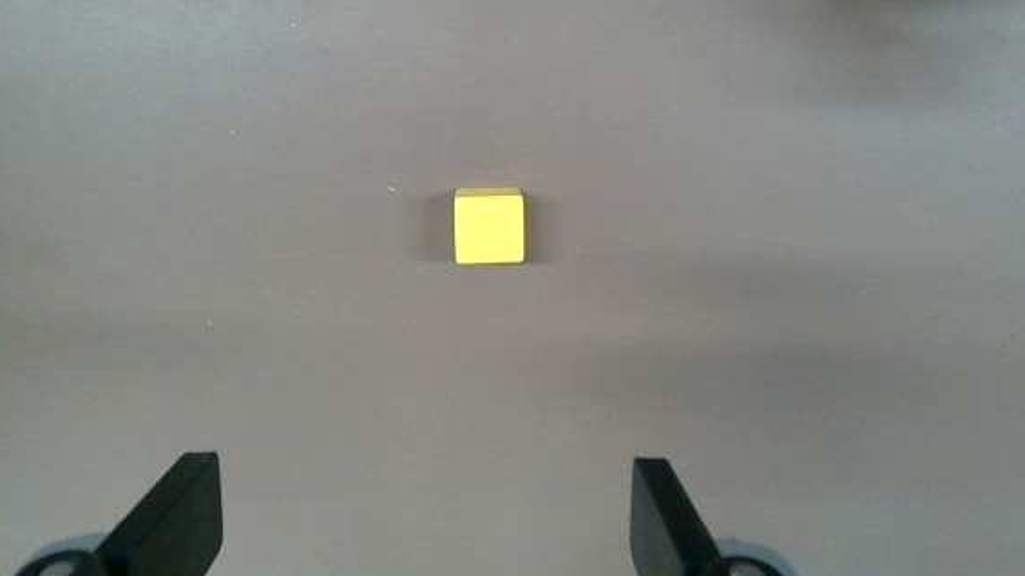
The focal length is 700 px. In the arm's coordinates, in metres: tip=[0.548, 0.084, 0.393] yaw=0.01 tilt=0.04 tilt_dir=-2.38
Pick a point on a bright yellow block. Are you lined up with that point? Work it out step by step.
Bright yellow block: pixel (488, 212)
Going straight down, the gripper lands at: (474, 232)
Gap right in the image ~ 0.009 m
Gap up in the image ~ 0.014 m
Image right, in the arm's axes = (cos(yaw), sin(yaw)) = (cos(0.01), sin(0.01)) = (1.000, 0.010)
Image up, in the arm's axes = (-sin(yaw), cos(yaw)) = (-0.010, 1.000)
Move = gap right * image right + gap up * image up = 0.009 * (1.000, 0.010) + 0.014 * (-0.010, 1.000) = (0.009, 0.014) m
Goal = tip + move = (0.548, 0.084) + (0.009, 0.014) = (0.557, 0.098) m
Distance to move = sqrt(0.009**2 + 0.014**2) = 0.017 m
Lined up (within 0.02 m)? 0.017 < 0.02, so yes
